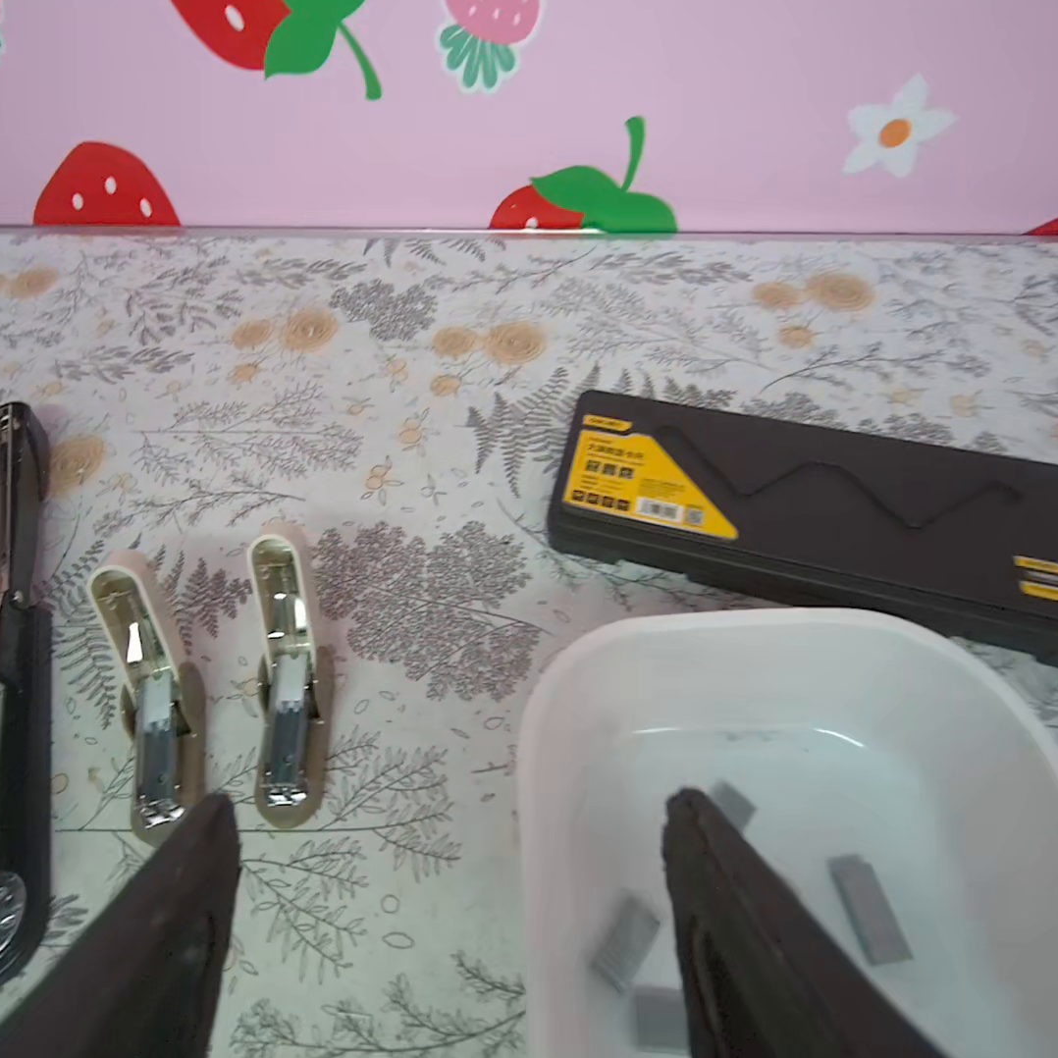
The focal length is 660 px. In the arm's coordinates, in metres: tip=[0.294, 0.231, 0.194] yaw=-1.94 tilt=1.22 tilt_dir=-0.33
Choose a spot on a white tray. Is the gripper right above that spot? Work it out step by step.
White tray: pixel (885, 755)
Going straight down, the gripper lands at: (508, 995)
Gap right in the picture ~ 0.150 m
Gap up in the picture ~ 0.064 m
Picture right, in the arm's axes = (cos(yaw), sin(yaw)) = (cos(-1.94), sin(-1.94)) = (-0.361, -0.933)
Picture up, in the arm's axes = (-sin(yaw), cos(yaw)) = (0.933, -0.361)
Move = gap right * picture right + gap up * picture up = 0.150 * (-0.361, -0.933) + 0.064 * (0.933, -0.361) = (0.006, -0.163) m
Goal = tip + move = (0.294, 0.231) + (0.006, -0.163) = (0.300, 0.068) m
Distance to move = sqrt(0.006**2 + (-0.163)**2) = 0.163 m
Lined up (within 0.02 m)? 0.163 >= 0.02, so no
